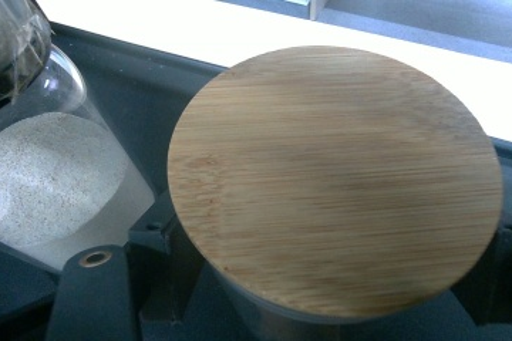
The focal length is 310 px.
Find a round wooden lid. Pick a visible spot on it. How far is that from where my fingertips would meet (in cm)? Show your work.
Where the fingertips would meet: at (311, 188), depth ≈ 11.2 cm
Round wooden lid: at (334, 174), depth ≈ 5.1 cm
Forward = object depth − fingertip depth = 5.1 − 11.2 = -6.1 cm
Right of the fingertips ≈ -0.1 cm
Down from the fingertips ≈ -0.6 cm
Straight-line distance = √(forward² + right² + down²) = √((-6.1)² + (-0.1)² + (-0.6)²) = 6.1 cm
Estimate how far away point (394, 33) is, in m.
1.286
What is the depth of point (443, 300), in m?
0.129
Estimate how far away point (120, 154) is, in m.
0.122
